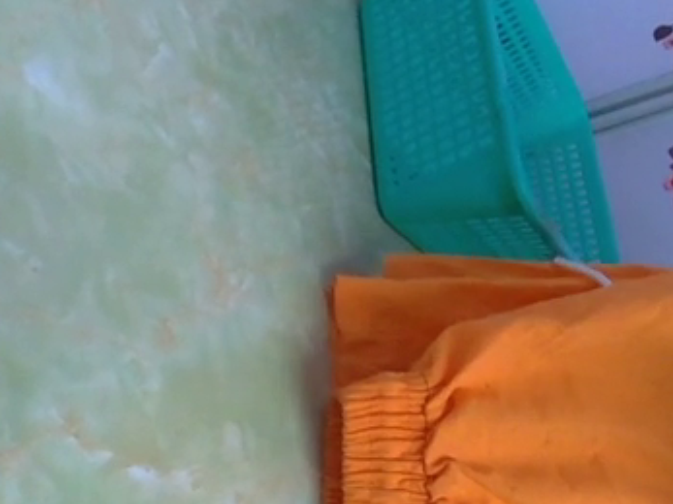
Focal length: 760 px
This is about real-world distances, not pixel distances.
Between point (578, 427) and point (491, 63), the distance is 0.23 metres.
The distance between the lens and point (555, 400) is 0.36 metres.
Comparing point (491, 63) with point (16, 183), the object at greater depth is point (491, 63).
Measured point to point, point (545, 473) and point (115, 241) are 0.22 metres apart.
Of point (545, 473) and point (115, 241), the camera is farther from point (545, 473).
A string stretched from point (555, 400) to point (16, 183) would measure 0.25 metres.
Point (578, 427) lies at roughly 0.36 metres from the camera.
